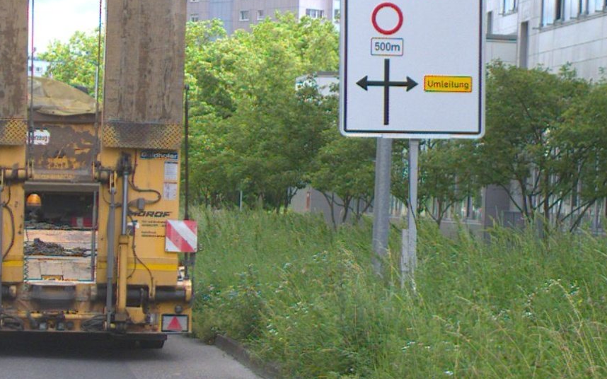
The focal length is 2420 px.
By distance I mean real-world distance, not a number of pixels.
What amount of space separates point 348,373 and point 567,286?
199 centimetres

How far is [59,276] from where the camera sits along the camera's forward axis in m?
21.6

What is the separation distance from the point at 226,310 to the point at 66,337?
5.40 ft

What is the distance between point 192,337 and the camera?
24.9m

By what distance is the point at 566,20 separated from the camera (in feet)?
196

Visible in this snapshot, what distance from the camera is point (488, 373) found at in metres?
13.7

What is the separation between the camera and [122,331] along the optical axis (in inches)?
841

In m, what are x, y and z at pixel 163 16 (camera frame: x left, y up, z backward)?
(1.22, 1.50, -21.15)

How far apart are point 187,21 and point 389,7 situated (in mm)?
1813

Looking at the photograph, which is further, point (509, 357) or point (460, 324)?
point (460, 324)

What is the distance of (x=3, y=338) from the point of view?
2406 cm

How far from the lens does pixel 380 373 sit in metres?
16.1

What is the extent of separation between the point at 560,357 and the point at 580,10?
44.6 meters

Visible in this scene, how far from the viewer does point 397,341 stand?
16211 millimetres

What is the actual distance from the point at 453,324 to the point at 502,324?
41cm

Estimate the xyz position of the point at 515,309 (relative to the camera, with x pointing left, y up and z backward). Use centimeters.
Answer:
(-141, -79, -1620)

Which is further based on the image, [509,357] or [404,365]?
[404,365]

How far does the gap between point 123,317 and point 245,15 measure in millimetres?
2871

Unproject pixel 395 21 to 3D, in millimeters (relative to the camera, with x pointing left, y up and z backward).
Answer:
(-785, 1420, -20742)

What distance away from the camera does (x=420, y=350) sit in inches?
598
